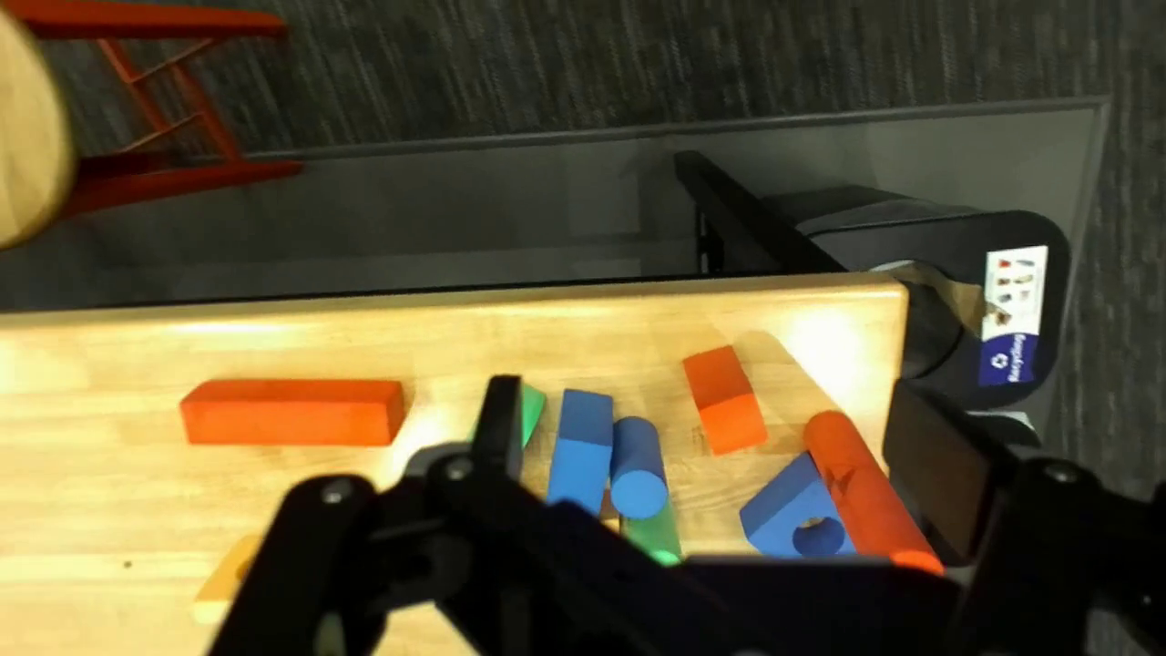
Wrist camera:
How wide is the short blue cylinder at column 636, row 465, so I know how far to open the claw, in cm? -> approx. 3.5 centimetres
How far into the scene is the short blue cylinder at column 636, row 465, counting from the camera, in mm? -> approx. 441 millimetres
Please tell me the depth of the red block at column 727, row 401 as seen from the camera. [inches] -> approx. 16.3 inches
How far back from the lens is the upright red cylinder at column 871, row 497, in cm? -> approx. 40.2 centimetres
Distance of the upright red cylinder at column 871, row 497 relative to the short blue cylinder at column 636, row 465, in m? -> approx. 0.144 metres
